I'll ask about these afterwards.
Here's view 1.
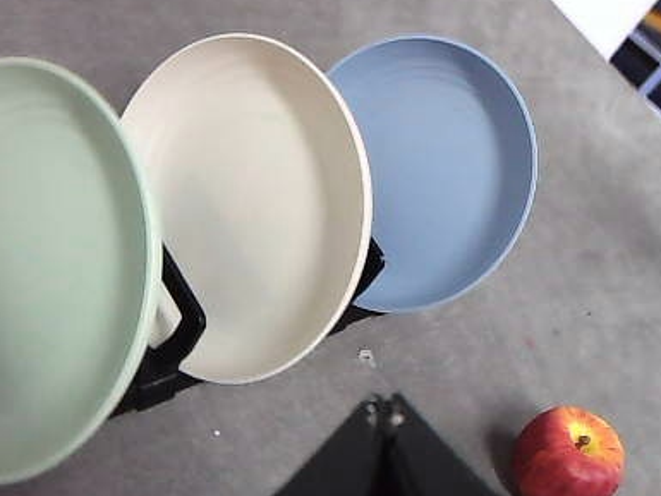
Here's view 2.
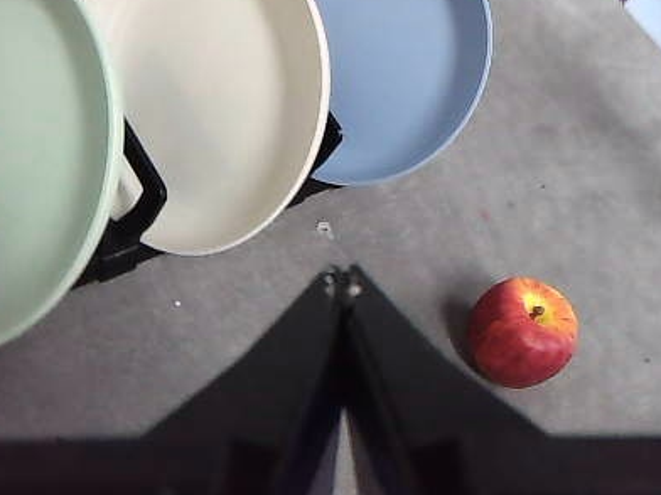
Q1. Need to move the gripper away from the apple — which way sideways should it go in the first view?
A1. Left.

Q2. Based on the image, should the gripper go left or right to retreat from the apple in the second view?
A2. Left.

